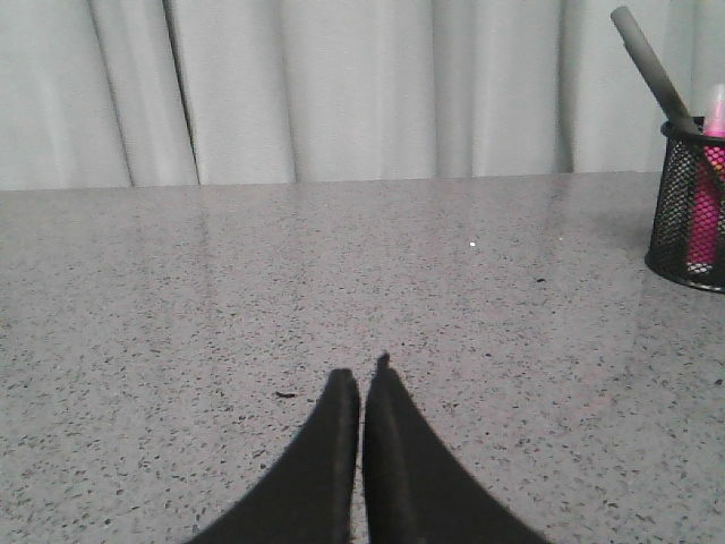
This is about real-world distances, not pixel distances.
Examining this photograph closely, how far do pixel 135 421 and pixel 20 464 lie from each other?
4.5 cm

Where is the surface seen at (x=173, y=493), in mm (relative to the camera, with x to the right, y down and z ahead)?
(-72, 93, 214)

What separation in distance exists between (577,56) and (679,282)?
32.7 centimetres

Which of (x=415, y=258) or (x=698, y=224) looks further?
(x=415, y=258)

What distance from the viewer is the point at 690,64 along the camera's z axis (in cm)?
59.5

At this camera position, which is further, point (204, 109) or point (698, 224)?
point (204, 109)

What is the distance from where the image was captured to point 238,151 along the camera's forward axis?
1.964ft

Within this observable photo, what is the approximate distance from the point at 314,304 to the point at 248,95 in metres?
0.306

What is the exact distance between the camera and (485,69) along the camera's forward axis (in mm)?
580

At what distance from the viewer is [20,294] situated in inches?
14.93

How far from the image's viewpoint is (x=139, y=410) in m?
0.261

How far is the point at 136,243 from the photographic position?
0.460 m

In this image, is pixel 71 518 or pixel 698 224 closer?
pixel 71 518

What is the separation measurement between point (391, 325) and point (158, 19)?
0.404 meters

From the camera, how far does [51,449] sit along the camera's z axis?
0.239m

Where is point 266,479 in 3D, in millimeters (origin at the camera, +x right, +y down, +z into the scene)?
(-13, 30, 73)

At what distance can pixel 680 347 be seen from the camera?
0.974 ft

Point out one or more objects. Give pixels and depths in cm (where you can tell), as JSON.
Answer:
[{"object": "bin", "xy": [685, 204], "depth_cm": 35.3}, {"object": "grey scissors handle", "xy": [651, 62], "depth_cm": 34.5}, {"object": "pen", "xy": [709, 183]}]
